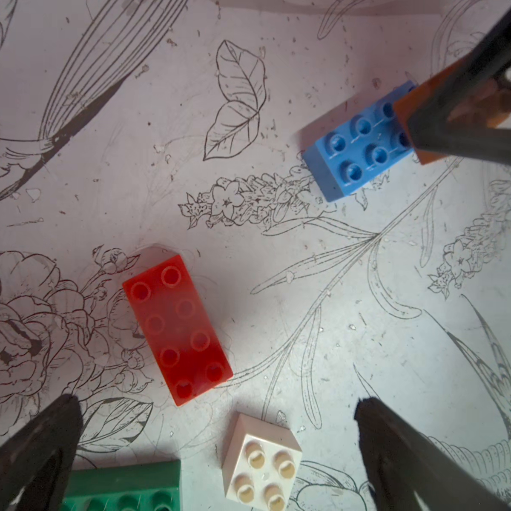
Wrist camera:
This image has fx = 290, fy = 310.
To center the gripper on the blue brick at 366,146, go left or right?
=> right
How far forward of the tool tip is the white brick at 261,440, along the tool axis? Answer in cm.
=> approx. 2.7 centimetres
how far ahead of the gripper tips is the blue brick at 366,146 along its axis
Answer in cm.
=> approx. 9.5 centimetres
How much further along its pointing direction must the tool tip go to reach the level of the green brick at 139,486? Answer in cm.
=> approx. 1.6 centimetres
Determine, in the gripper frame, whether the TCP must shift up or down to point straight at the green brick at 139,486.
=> down
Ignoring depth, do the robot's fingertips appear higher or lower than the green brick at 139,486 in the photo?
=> higher
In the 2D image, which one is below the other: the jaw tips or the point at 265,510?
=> the point at 265,510
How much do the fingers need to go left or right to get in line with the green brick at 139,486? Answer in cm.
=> 4.1 centimetres left
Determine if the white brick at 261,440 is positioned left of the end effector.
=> no
